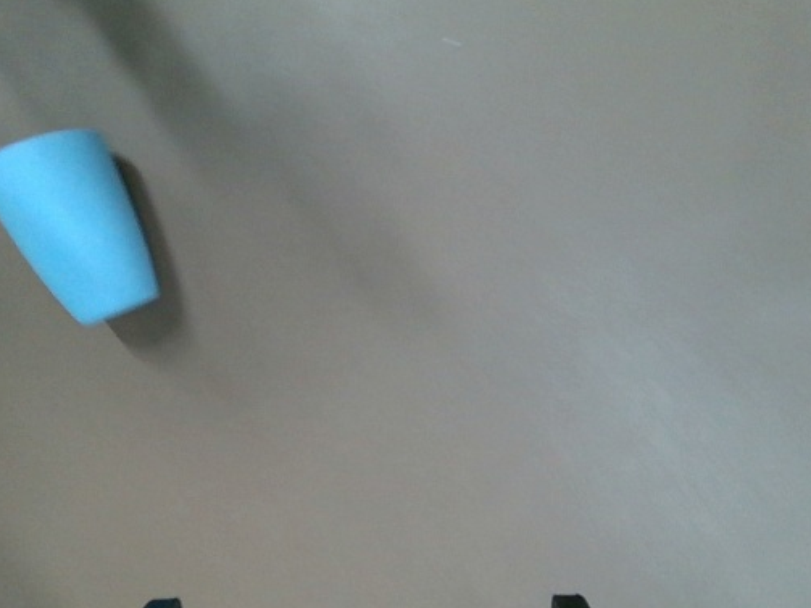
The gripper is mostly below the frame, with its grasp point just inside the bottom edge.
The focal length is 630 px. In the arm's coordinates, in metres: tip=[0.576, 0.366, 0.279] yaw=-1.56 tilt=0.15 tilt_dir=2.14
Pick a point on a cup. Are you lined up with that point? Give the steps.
Cup: pixel (70, 226)
Where the gripper would land: (440, 387)
Offset right in the image ≈ -0.225 m
Offset up in the image ≈ 0.110 m
Image right, in the arm's axes = (cos(yaw), sin(yaw)) = (cos(-1.56), sin(-1.56)) = (0.011, -1.000)
Image up, in the arm's axes = (-sin(yaw), cos(yaw)) = (1.000, 0.011)
Move = offset right × image right + offset up × image up = -0.225 × (0.011, -1.000) + 0.110 × (1.000, 0.011) = (0.108, 0.226) m
Target = tip + move = (0.576, 0.366) + (0.108, 0.226) = (0.684, 0.592) m
Length of the move = √(0.108² + 0.226²) = 0.250 m
Lined up (within 0.02 m)? 0.250 ≥ 0.02, so no
